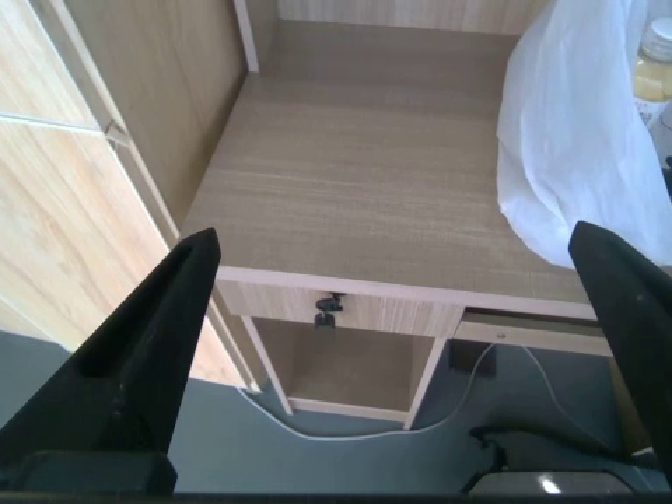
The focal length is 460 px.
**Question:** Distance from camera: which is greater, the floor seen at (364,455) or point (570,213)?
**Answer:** The floor seen at (364,455).

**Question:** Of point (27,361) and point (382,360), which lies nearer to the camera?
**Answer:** Point (382,360).

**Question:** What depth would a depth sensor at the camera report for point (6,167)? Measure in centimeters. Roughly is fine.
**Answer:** 50 centimeters.

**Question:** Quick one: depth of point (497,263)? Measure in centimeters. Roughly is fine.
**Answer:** 45 centimeters.

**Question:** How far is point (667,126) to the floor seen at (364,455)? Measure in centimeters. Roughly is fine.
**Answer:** 84 centimeters.

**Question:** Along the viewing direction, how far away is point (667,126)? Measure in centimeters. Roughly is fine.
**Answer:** 50 centimeters.

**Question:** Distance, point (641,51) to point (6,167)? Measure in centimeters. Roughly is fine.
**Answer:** 65 centimeters.

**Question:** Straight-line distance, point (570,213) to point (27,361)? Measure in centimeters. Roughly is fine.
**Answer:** 133 centimeters.

